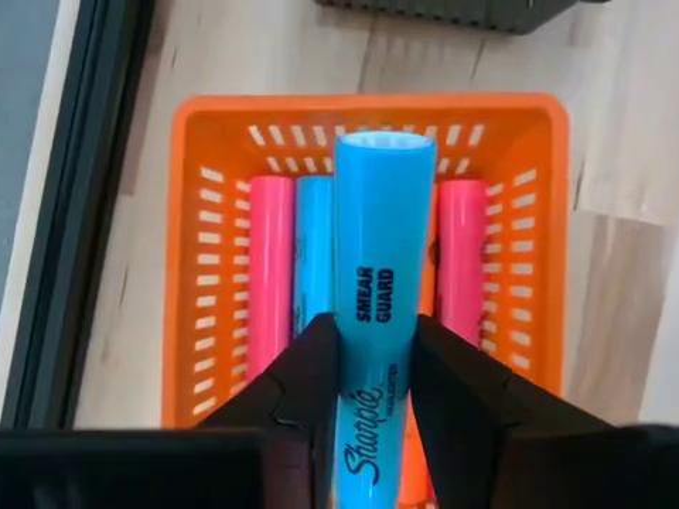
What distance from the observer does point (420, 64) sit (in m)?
0.185

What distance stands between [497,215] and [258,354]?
97 millimetres

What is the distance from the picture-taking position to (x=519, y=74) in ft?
0.593

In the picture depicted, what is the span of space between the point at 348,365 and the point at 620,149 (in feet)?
0.490

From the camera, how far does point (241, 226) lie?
0.171 m

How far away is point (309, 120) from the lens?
13.9cm

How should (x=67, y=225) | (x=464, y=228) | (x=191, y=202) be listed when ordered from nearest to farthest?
(x=191, y=202), (x=464, y=228), (x=67, y=225)

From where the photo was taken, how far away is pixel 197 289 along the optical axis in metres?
0.145

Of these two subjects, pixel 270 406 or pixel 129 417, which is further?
pixel 129 417

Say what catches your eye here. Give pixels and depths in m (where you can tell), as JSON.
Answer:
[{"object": "orange mesh plastic basket", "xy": [201, 269]}, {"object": "light blue capped marker", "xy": [376, 269], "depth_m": 0.084}]

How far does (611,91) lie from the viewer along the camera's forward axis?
0.177 meters

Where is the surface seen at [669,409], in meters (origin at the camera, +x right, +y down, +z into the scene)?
(0.125, 0.059, 0.173)

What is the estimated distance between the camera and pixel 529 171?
0.135m

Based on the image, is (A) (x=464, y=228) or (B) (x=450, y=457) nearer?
(B) (x=450, y=457)

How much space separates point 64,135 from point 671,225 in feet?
0.785

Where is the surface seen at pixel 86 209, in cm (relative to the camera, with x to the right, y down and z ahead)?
(-10.3, -1.8, 18.5)

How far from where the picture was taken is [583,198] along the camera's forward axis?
0.178 meters
